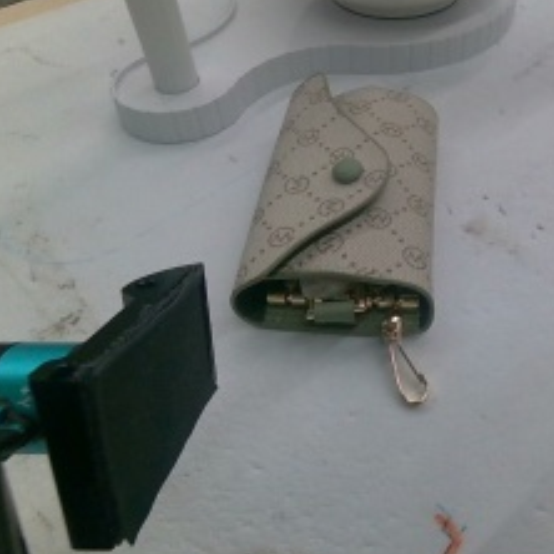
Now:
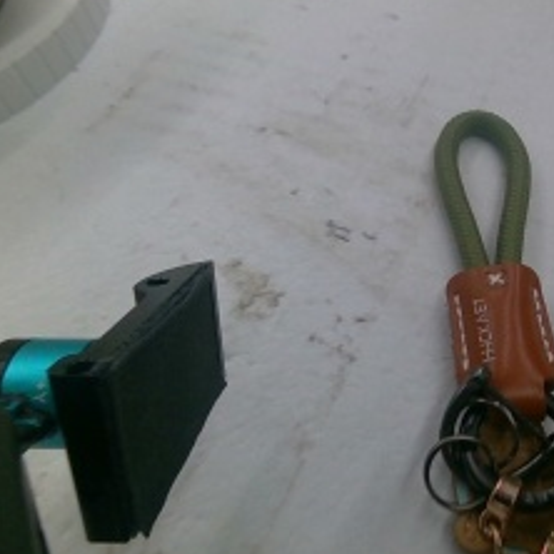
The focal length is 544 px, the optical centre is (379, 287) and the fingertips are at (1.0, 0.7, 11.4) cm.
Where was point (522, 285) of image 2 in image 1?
out of view
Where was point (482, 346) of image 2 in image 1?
out of view
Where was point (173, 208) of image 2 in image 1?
out of view
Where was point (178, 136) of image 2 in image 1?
out of view
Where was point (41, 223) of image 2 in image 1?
[491, 122]
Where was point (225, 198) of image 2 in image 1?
out of view
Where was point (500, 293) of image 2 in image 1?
out of view
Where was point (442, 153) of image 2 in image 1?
out of view
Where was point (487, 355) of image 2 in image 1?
out of view
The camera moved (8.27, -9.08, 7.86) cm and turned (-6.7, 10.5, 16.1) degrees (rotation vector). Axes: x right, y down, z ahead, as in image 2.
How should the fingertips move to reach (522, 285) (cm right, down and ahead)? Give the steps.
In image 1: out of view, so can't triangulate
Depth by eye ≈ 13.5 cm
Right of the camera = (x − centre x) × depth / focal length = (522 − 379) × 13.5 / 544 = 3.5 cm
Down from the camera = (y − centre y) × depth / focal length = (285 − 287) × 13.5 / 544 = 0.0 cm
Offset = (right, down, depth) − fingertips = (3.5, 0.0, 13.5) − (1.0, 0.7, 11.4) = (2.5, -0.7, 2.1) cm
Would closing now pinch that exact spot? no
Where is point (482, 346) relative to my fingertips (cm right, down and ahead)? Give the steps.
In image 1: out of view, so can't triangulate
Depth by eye ≈ 12.6 cm
Right of the camera = (x − centre x) × depth / focal length = (482 − 379) × 12.6 / 544 = 2.4 cm
Down from the camera = (y − centre y) × depth / focal length = (346 − 287) × 12.6 / 544 = 1.4 cm
Offset = (right, down, depth) − fingertips = (2.4, 1.4, 12.6) − (1.0, 0.7, 11.4) = (1.4, 0.7, 1.2) cm
Would closing now pinch that exact spot? maybe
